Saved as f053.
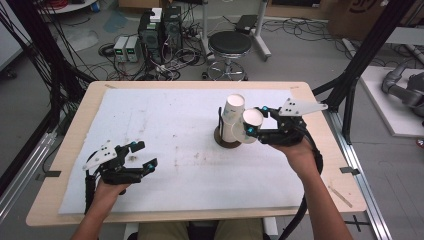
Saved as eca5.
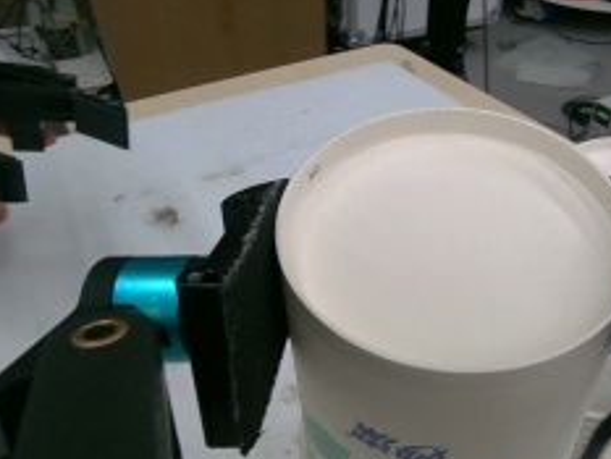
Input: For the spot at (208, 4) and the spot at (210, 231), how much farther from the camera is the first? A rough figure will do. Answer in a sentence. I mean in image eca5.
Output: The additional distance from the camera to the spot at (208, 4), beyond the spot at (210, 231), is 1.49 meters.
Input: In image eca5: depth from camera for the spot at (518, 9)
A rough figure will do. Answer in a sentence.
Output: From the lens, the spot at (518, 9) is about 2.99 meters away.
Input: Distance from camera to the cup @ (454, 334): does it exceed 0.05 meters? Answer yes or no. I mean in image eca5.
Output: Yes
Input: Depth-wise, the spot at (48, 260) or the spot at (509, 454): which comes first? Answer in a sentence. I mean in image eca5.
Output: Looking at the spot at (48, 260) and the spot at (509, 454), the camera sits closer to the spot at (509, 454).
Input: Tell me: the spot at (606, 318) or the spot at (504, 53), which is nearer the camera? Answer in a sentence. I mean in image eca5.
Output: Of the spot at (606, 318) and the spot at (504, 53), nearest the camera position is the spot at (606, 318).
